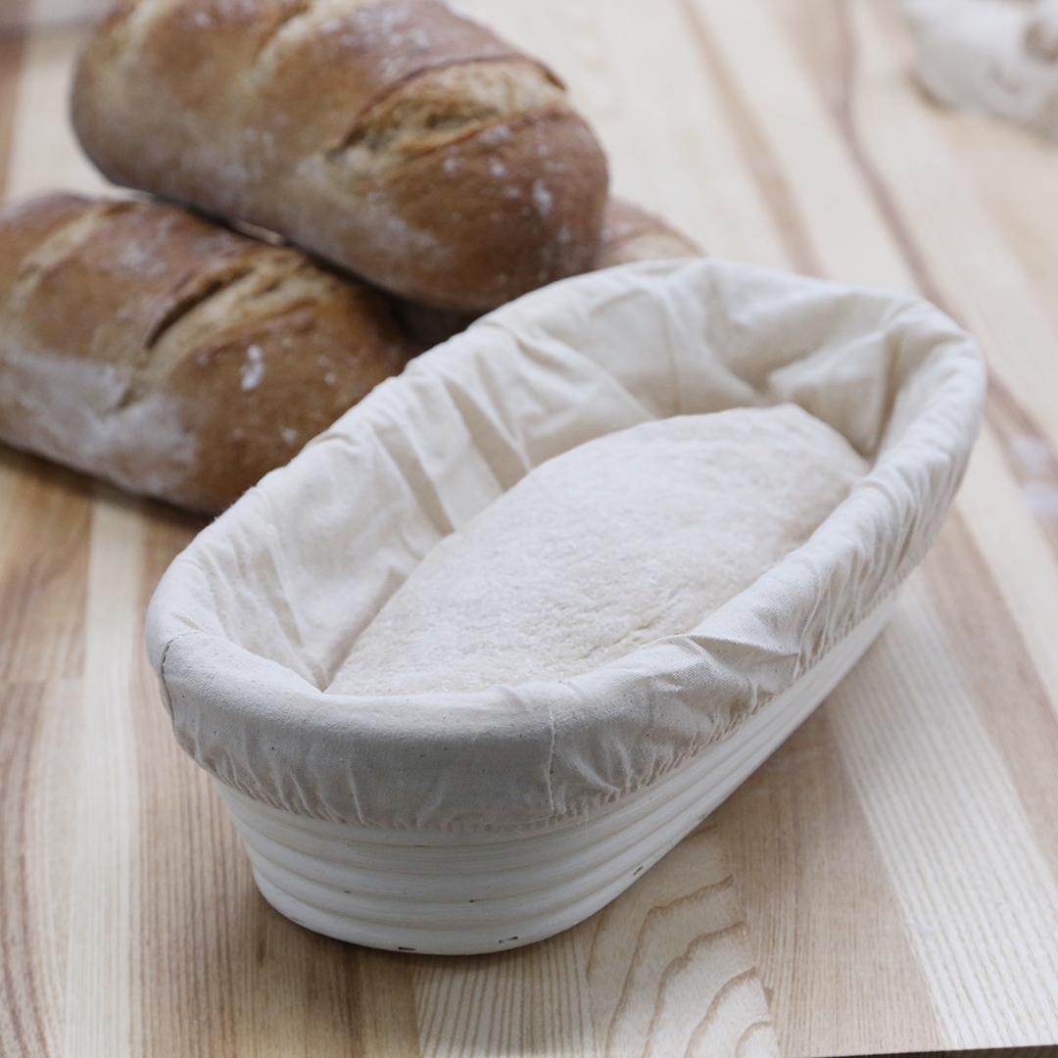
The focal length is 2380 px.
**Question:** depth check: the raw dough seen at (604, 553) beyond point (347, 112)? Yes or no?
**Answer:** no

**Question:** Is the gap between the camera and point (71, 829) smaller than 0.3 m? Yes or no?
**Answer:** no

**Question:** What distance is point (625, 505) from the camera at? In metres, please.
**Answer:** 0.63

